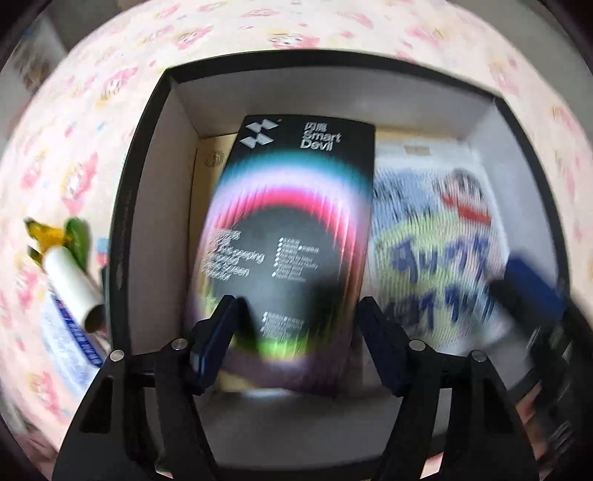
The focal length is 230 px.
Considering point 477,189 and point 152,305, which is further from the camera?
point 477,189

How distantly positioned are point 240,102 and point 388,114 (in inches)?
4.02

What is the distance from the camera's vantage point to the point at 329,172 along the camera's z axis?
12.6 centimetres

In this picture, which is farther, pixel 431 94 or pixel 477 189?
pixel 477 189

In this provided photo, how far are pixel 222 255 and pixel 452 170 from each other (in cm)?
18.0

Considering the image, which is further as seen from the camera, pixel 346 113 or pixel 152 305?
pixel 346 113

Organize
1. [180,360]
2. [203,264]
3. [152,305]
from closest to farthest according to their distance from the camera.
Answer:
[180,360] → [152,305] → [203,264]

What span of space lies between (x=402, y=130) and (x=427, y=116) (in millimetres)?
24

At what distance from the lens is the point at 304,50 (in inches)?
3.59

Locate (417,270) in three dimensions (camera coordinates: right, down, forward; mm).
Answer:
(76, 18, 125)

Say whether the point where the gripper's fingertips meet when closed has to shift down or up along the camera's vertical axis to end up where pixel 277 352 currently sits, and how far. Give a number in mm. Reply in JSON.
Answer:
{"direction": "down", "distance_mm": 24}

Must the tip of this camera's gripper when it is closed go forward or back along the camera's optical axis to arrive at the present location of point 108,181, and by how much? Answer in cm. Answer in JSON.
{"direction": "forward", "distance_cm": 3.4}

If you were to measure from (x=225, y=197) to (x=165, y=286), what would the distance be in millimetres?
63

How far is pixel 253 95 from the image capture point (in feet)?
0.387

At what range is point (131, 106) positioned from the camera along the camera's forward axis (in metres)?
0.190

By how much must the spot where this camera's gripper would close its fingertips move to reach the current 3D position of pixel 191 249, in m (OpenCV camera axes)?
(-0.068, -0.029, 0.009)

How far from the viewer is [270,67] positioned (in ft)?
0.322

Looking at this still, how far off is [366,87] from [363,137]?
1.34 inches

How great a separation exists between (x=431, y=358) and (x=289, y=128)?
0.473 ft

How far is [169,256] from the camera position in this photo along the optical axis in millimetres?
118

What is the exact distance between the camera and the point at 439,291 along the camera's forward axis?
0.400ft

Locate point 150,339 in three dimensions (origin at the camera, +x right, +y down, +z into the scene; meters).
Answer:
(-0.072, 0.050, 0.090)

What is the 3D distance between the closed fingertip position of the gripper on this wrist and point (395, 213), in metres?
0.083

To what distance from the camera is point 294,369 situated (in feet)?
0.349

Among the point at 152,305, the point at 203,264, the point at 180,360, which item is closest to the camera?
the point at 180,360

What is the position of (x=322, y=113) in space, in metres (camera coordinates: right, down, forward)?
(0.020, -0.088, 0.137)

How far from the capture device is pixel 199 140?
0.497 ft
